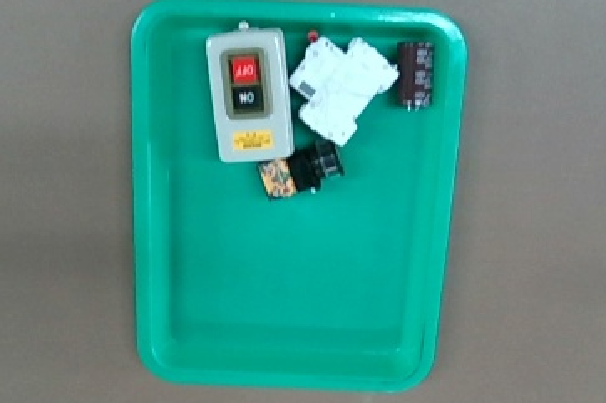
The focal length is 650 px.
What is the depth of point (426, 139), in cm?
54.5
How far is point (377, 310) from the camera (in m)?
0.593
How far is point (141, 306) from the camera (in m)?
0.566
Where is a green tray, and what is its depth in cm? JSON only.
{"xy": [310, 290], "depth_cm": 58.8}
